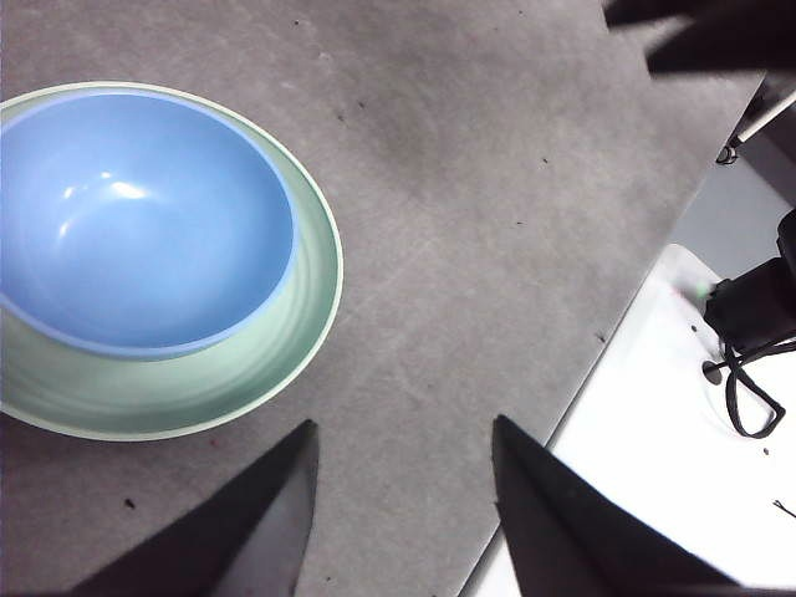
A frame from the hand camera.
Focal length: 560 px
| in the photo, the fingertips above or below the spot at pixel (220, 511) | above |
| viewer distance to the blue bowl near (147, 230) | 11 inches |
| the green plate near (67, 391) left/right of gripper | left |
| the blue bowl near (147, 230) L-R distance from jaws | left: 5 inches |
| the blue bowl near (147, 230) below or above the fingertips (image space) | above |
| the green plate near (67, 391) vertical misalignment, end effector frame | down: 2 inches |
